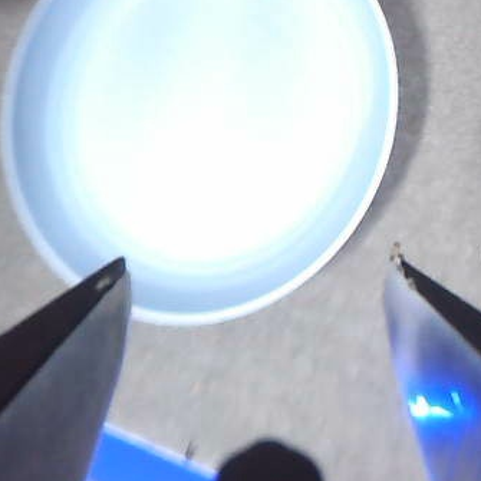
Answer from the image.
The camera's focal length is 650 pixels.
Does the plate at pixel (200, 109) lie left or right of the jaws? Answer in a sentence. In the photo, the plate at pixel (200, 109) is found to the left of the gripper.
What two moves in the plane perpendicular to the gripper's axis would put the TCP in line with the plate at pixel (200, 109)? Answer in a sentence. The in-plane displacement from the gripper axis to the plate at pixel (200, 109) amounts to 3.0 cm left and 2.7 cm down.
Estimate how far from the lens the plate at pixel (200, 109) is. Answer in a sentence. Seen from the camera, the plate at pixel (200, 109) lies at a depth of 32.5 cm.
